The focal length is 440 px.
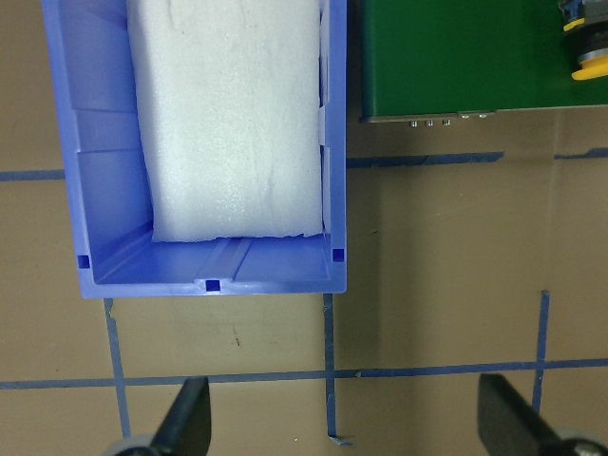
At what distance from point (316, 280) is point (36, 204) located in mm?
323

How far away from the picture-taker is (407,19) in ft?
1.165

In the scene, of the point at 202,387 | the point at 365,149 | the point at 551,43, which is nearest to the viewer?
the point at 202,387

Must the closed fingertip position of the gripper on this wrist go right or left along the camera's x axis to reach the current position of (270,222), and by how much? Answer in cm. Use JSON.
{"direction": "left", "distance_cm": 4.8}

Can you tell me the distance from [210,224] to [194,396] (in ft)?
1.017

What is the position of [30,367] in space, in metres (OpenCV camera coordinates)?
(-0.315, 0.157, 0.501)

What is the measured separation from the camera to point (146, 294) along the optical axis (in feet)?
1.101

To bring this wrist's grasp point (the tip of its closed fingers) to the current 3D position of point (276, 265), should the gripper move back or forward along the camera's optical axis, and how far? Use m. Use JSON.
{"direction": "forward", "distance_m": 0.209}

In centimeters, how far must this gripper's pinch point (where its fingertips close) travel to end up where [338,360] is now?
35.6

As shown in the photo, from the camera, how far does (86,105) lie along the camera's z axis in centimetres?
32.9

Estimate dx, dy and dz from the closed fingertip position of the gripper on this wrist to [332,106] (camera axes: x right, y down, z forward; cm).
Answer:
(0.6, -14.3, 14.5)

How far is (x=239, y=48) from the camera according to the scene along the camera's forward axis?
39.7cm

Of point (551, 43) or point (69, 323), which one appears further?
point (69, 323)

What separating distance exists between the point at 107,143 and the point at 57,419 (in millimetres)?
359

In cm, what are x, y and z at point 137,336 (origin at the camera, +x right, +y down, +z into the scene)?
(-19.0, 12.0, 49.5)

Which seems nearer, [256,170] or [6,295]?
[256,170]

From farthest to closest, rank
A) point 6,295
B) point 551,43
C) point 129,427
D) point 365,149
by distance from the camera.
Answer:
point 129,427, point 6,295, point 365,149, point 551,43

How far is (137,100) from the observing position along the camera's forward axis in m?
0.405

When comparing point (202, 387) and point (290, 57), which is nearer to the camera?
point (202, 387)

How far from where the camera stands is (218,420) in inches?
20.42

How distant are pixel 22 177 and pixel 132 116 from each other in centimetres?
15.2

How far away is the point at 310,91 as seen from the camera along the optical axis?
0.405 m

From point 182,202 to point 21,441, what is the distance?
1.212 feet

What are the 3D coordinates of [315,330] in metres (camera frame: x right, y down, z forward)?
(0.010, 0.113, 0.495)

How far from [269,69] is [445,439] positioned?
46.2 centimetres

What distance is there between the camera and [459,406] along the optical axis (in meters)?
0.518

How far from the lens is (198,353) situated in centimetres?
50.0
